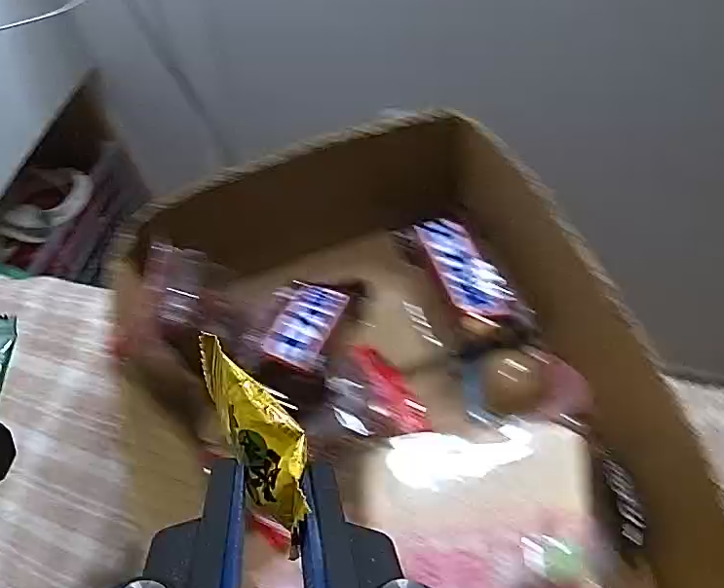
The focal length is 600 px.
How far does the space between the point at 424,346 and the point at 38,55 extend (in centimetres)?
58.6

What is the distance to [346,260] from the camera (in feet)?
0.964

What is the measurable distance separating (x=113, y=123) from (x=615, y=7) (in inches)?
25.98

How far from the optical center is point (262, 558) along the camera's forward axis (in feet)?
0.718

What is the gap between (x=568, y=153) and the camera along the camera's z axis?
626 mm

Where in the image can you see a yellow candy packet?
(256,438)

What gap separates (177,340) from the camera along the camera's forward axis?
22.2 cm

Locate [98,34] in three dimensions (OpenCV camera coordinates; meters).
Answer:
(-0.309, -0.325, 0.636)

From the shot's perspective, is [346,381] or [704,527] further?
[346,381]

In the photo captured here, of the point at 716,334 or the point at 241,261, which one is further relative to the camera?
the point at 716,334

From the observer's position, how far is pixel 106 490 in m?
0.248

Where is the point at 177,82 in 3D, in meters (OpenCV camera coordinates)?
(-0.219, -0.265, 0.684)

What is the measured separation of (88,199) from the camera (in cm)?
74.0

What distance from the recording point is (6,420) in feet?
0.896

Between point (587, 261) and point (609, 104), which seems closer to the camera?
point (587, 261)

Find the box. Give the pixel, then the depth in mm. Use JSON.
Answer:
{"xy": [651, 375], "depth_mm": 182}

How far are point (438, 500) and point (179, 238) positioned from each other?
16.1 centimetres

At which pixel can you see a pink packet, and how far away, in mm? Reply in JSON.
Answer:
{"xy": [466, 540], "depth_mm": 181}

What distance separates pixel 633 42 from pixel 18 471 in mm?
586

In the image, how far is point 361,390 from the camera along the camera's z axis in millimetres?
233
